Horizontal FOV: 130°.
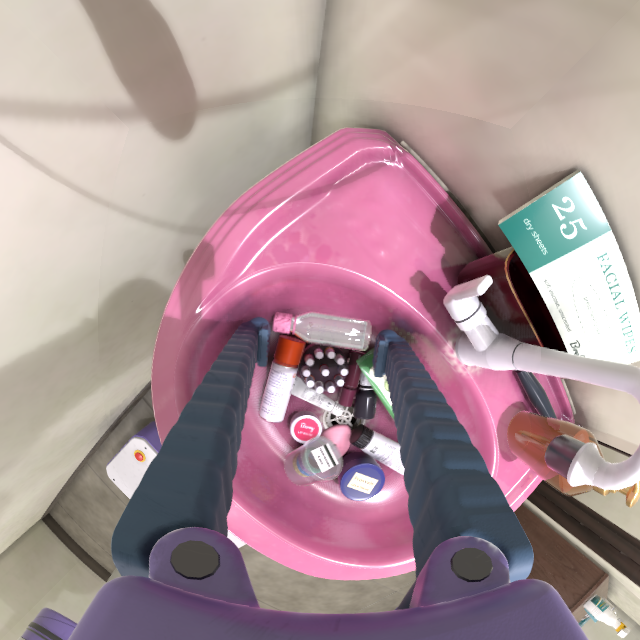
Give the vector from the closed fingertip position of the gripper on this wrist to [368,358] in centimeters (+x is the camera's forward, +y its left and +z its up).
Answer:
(2.3, -5.4, -1.7)

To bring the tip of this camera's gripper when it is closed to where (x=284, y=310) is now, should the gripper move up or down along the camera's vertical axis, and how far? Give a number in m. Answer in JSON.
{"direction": "up", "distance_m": 0.039}

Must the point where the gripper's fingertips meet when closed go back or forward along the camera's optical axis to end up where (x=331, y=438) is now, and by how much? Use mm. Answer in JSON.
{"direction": "forward", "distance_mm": 34}

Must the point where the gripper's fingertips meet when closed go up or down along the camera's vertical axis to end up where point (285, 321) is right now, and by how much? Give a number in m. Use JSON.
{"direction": "up", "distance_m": 0.026}

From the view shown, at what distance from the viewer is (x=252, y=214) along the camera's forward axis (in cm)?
21.4

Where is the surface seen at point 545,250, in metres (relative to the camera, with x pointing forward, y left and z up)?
(0.144, -0.152, 0.047)

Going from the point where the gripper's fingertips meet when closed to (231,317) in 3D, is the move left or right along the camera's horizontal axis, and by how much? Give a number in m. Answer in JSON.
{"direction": "left", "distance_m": 0.090}

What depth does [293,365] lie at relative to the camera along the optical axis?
0.31m

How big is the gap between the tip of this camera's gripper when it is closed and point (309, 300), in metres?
0.06

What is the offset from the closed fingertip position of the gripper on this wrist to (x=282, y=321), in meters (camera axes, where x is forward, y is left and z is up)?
(0.002, 0.043, 0.026)

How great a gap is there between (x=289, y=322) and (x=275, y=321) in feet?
0.05

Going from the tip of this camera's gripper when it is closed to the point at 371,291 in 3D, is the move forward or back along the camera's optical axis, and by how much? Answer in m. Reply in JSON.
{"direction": "back", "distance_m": 0.059}

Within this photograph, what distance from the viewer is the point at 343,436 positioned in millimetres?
339

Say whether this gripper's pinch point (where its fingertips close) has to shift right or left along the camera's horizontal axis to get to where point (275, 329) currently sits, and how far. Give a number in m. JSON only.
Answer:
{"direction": "left", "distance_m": 0.051}

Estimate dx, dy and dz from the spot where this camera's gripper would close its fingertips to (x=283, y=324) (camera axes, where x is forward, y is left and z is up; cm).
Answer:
(0.2, 4.2, 2.3)

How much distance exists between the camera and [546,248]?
0.469 ft

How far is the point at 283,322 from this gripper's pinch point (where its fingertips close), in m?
0.05

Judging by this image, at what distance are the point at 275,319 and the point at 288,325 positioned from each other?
0.02 m

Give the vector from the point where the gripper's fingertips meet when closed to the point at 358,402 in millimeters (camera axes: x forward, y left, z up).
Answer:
(23, -43, -70)

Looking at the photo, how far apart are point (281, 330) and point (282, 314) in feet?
0.06
